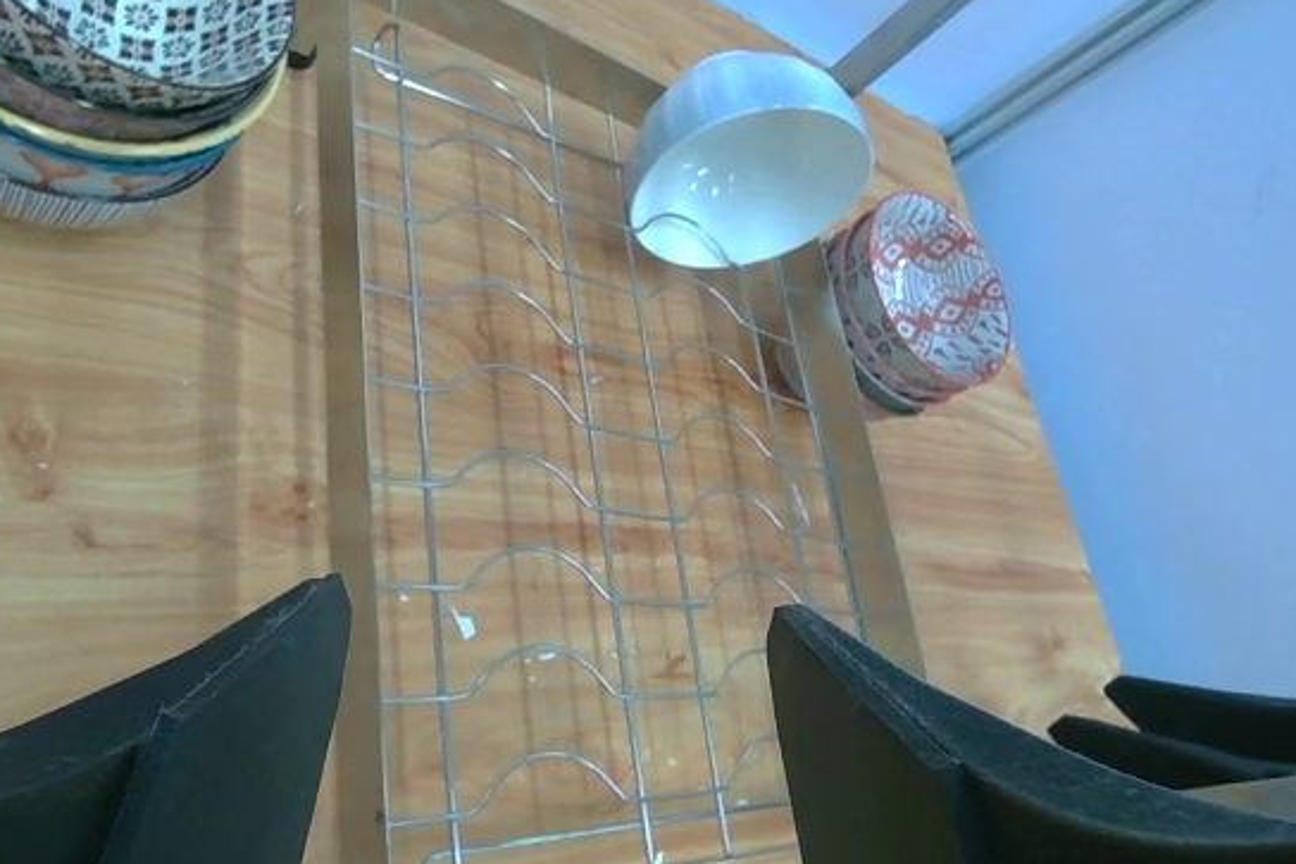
(1) Judging by the image, how wide do you think the white bowl at (754, 153) is (metres)? No need to be exact. Use a full sentence.
Solution: The estimated width of the white bowl at (754, 153) is 0.12 m.
